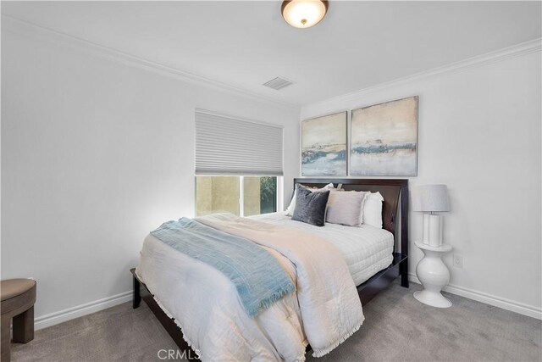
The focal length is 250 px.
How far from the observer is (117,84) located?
2408mm

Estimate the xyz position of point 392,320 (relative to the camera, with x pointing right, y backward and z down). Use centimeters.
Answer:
(105, -212, 120)

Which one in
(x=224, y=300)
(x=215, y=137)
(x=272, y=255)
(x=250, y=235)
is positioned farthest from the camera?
(x=215, y=137)

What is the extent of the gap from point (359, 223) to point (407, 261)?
0.76 meters

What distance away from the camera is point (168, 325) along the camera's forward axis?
5.55 ft

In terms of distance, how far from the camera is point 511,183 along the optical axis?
7.54 ft

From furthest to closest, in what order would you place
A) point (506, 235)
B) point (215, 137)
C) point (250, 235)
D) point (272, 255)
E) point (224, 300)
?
point (215, 137), point (506, 235), point (250, 235), point (272, 255), point (224, 300)

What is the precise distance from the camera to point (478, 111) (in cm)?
247

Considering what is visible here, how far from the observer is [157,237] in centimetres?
213

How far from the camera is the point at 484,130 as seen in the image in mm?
2441

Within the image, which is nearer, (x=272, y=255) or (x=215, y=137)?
(x=272, y=255)

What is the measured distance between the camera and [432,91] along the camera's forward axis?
2770 mm

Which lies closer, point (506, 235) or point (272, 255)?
point (272, 255)

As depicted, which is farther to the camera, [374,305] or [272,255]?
[374,305]

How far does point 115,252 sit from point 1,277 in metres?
0.76

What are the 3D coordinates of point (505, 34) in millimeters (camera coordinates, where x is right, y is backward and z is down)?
(1963, -2059, -1228)

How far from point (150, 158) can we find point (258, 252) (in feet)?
5.75

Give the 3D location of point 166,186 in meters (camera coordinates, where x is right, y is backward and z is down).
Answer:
(-1.17, -2.75, 0.06)

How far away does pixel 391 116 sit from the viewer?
10.00ft

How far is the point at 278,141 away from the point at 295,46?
1.77 metres

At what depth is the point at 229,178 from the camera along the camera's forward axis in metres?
3.50

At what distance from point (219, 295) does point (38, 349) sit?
1.63m

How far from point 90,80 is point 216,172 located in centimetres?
155
